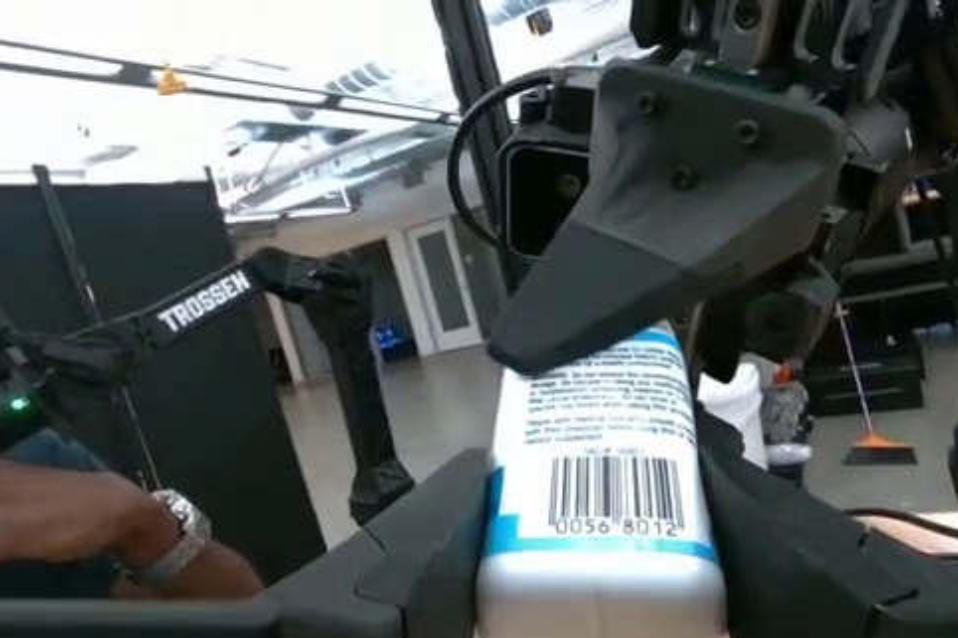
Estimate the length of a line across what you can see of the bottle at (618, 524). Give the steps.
Actual size ≈ 3.1 cm
Edges: (487, 533), (707, 518)
Apparent size = √((707 - 487)² + (533 - 518)²) = 221 px
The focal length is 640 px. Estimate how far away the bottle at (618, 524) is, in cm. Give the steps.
Distance = focal length × actual size / apparent size = 640 × 3.1 / 221 = 9.0 cm
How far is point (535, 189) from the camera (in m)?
0.215
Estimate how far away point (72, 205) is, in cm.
190.3
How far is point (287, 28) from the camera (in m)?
3.964
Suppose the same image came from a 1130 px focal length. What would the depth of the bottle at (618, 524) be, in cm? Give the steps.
Distance = focal length × actual size / apparent size = 1130 × 3.1 / 221 = 15.9 cm
